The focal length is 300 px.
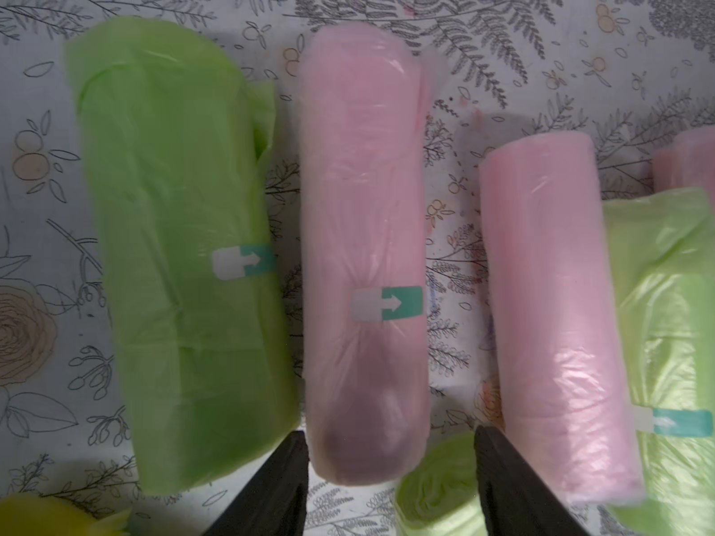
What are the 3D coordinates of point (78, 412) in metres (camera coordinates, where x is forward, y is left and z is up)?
(0.138, 0.114, -0.056)

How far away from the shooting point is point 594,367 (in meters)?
0.109

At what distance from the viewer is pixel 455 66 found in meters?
0.155

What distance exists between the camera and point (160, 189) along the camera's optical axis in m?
0.098

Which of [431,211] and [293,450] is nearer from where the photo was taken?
[293,450]

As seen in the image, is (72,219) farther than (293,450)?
Yes

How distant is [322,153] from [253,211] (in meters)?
0.032

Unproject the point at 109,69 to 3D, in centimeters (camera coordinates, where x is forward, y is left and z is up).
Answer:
(9.9, 7.3, 5.6)

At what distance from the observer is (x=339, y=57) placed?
102mm

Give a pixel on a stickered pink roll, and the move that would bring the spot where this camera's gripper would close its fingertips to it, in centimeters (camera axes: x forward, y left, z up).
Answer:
[363, 241], offset (0.6, 0.8, 5.9)

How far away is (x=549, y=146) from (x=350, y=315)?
0.098 metres

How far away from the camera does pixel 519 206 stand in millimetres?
117

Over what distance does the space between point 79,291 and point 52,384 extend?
37 millimetres

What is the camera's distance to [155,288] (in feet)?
0.323

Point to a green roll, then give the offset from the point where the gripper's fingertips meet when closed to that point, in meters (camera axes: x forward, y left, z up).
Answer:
(182, 260), offset (0.005, 0.063, 0.053)

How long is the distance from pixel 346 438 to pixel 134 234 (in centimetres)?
8.9

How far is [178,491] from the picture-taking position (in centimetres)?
9.6

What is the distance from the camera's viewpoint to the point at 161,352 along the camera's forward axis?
0.097 m
